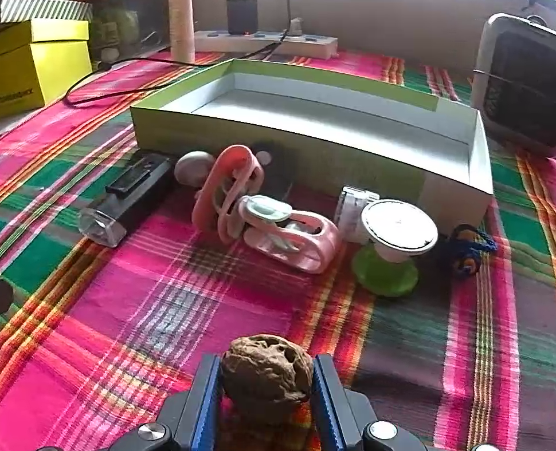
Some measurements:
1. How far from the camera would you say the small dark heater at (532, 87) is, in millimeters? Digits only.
255
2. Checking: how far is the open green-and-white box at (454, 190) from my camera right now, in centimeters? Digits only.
16.6
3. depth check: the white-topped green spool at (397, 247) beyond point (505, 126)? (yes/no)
No
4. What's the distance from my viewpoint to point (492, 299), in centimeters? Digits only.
15.1
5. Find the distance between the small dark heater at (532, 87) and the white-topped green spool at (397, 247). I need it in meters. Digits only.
0.276
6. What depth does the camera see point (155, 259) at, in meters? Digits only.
0.166
